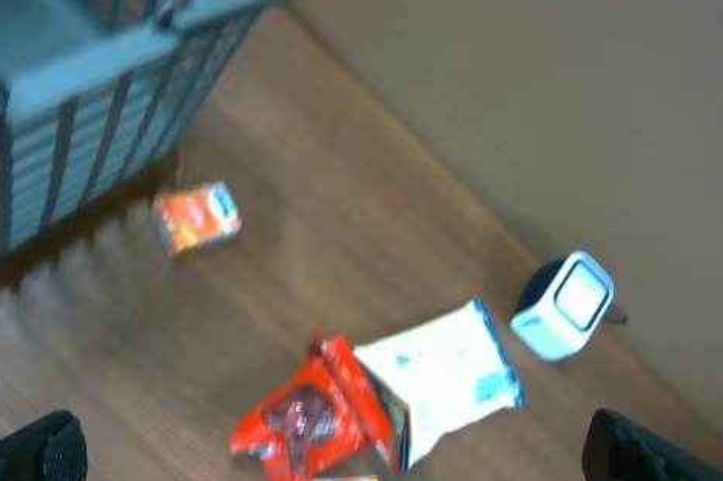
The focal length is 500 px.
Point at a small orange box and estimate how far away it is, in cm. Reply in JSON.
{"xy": [196, 213], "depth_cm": 48.7}
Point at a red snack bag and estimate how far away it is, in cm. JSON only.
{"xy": [319, 421], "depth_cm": 45.1}
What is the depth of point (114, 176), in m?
0.419
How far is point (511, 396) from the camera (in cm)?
60.7
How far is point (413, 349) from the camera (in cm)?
54.4
